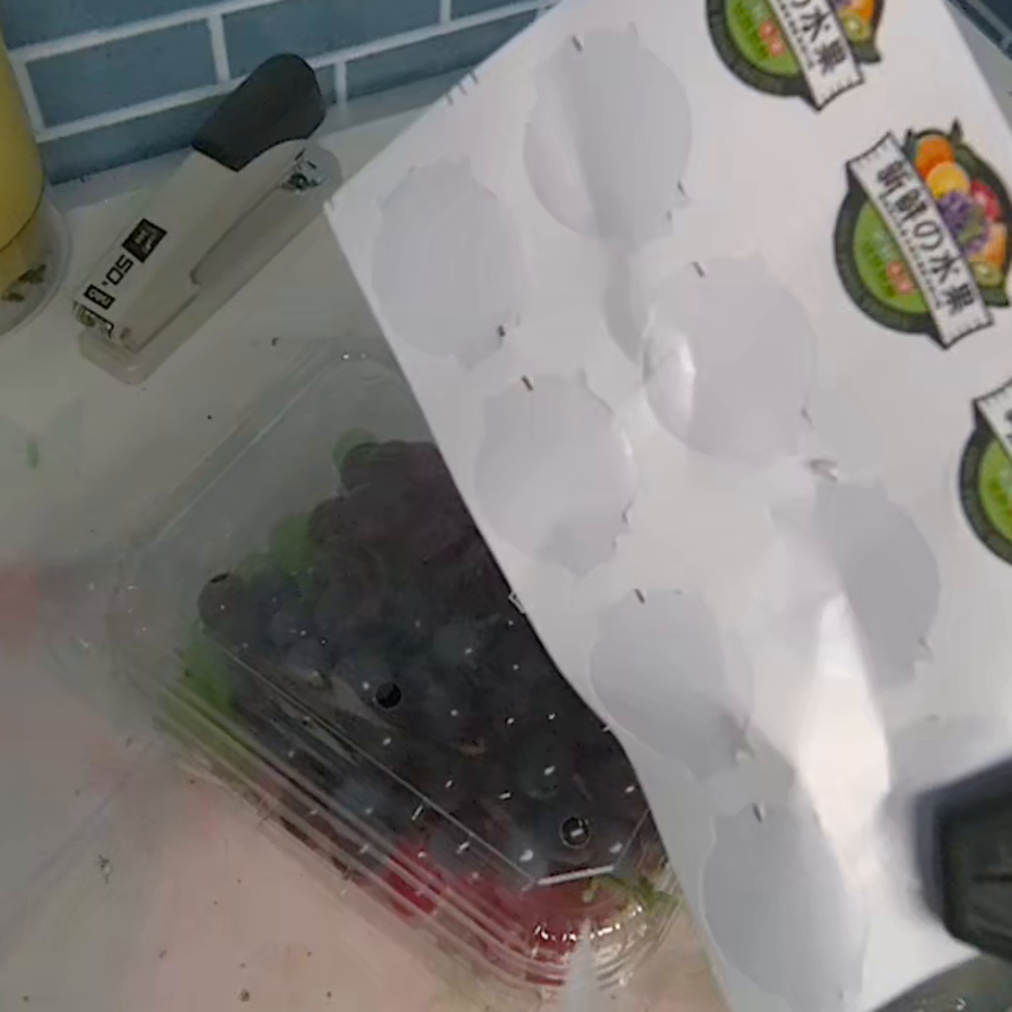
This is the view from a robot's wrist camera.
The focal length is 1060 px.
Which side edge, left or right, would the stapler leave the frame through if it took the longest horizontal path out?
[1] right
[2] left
1

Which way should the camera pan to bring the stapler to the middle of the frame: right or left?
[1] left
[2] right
1

